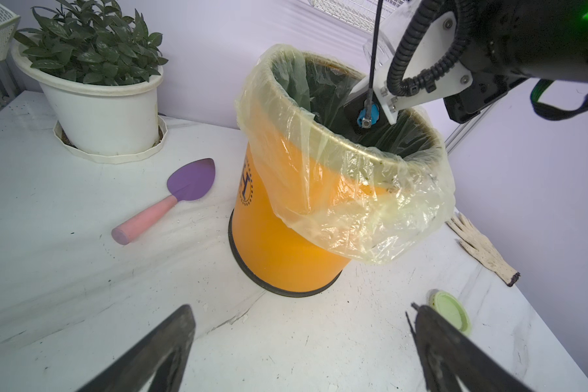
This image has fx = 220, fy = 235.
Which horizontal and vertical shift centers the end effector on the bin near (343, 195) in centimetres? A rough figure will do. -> 3 cm right, 0 cm up
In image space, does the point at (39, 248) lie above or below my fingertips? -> above
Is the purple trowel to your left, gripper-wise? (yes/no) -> yes
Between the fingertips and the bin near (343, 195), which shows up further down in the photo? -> the fingertips
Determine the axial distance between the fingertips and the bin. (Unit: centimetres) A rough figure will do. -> about 10 cm
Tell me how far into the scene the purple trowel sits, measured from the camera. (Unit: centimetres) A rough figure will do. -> about 41 cm
